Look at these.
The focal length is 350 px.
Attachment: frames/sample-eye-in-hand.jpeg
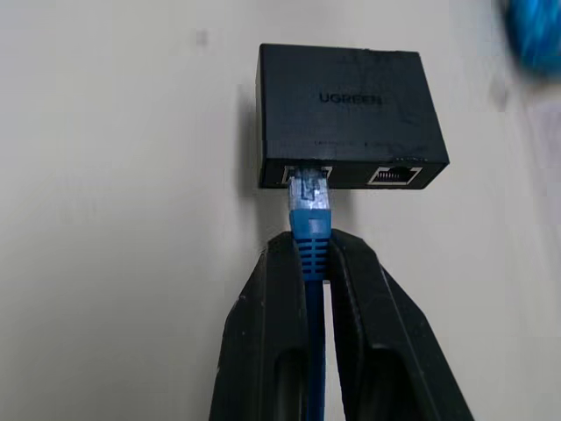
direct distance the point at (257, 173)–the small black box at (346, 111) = 3.2 cm.
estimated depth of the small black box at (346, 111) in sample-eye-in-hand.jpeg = 10.2 cm.
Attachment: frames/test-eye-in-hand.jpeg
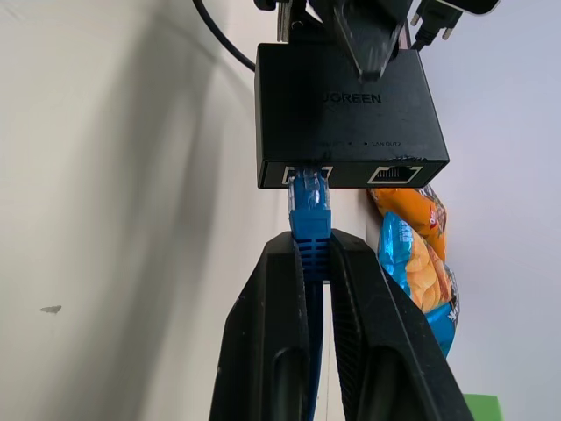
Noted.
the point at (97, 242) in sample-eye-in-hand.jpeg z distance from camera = 11.1 cm.
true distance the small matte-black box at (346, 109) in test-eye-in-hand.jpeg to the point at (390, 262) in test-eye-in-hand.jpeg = 33.9 cm.
